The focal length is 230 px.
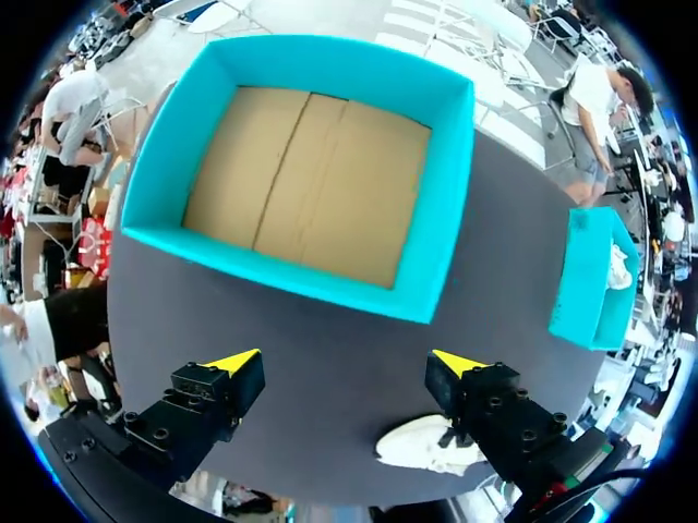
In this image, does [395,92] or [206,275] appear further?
[206,275]

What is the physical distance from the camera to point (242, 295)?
0.328 m

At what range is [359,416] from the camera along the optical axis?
0.357m

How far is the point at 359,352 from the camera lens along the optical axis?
0.346 meters

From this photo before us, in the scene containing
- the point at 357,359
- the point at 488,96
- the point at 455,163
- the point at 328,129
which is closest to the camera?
the point at 455,163

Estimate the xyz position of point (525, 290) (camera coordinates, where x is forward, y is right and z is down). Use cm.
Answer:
(35.6, 35.2, 4.7)

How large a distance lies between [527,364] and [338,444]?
0.449 m

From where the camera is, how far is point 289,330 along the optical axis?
337mm

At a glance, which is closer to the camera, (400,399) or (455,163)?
(455,163)

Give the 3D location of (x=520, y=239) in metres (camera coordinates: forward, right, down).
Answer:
(0.346, 0.330, -0.053)

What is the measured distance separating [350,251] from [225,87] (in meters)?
0.358

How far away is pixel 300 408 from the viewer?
13.75 inches

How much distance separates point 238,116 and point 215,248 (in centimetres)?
24.4

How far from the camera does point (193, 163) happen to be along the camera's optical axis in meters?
0.285

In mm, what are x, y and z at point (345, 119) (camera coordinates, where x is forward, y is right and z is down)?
(309, -3, -231)

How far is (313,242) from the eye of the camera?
32.3 cm

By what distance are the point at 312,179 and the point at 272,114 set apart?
0.140 metres

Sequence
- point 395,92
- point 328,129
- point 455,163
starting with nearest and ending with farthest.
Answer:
point 455,163
point 395,92
point 328,129

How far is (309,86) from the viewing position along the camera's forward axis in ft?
0.940

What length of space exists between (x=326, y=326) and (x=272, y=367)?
0.394 feet

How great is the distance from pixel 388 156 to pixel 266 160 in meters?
0.186

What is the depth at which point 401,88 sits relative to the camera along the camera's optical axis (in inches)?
9.70

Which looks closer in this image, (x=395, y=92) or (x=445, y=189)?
(x=445, y=189)
